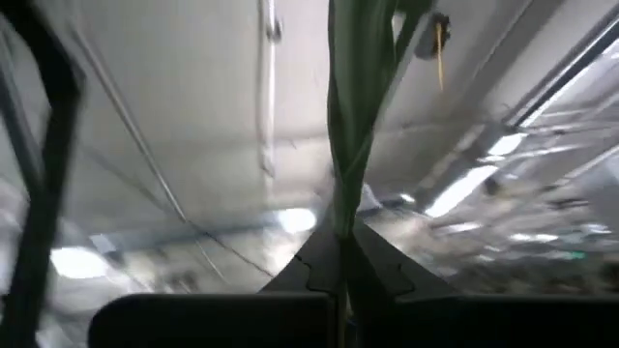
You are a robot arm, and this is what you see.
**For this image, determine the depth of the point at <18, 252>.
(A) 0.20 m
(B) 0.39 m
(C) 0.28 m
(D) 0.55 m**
(B) 0.39 m

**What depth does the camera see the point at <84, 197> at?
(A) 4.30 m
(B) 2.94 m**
(B) 2.94 m

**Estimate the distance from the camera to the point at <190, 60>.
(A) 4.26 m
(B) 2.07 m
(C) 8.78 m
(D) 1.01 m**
(B) 2.07 m

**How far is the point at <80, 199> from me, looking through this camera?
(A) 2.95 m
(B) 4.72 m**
(A) 2.95 m

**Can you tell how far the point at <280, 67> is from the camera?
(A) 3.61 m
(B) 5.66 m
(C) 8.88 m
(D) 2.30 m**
(D) 2.30 m

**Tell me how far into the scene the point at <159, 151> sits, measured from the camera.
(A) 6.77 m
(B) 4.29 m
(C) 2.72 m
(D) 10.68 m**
(C) 2.72 m

